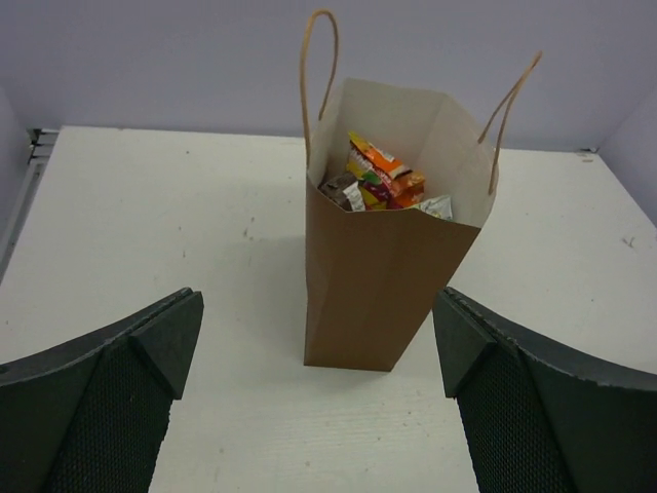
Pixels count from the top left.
(1) What distance separates pixel [257, 127] from the camera (inches)?
Solution: 29.3 inches
(2) What's the camera depth reading for pixel [143, 342] (inches)?
Solution: 4.1 inches
(3) From this vantage point, how far off is pixel [166, 319] (inches)?
Solution: 4.7 inches
(4) What's the camera's distance to pixel [500, 203] (inches)?
Solution: 29.5 inches
(5) Which of these is closer to the viewer: pixel [219, 319] or pixel [153, 79]?
Solution: pixel [219, 319]
